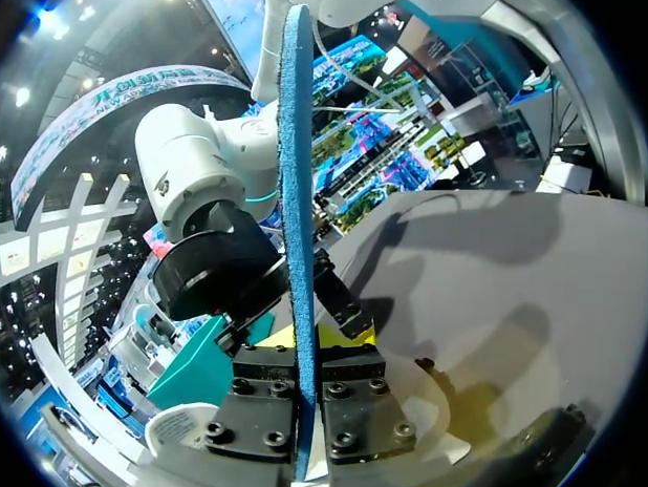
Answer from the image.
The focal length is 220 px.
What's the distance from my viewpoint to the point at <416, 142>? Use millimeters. 2093 millimeters
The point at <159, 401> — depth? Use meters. 0.329 meters
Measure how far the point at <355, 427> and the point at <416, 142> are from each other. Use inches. 100.6 inches
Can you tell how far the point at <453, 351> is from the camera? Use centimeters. 17.2 centimeters
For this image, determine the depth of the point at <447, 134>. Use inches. 79.0 inches
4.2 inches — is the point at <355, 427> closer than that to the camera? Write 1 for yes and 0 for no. 1
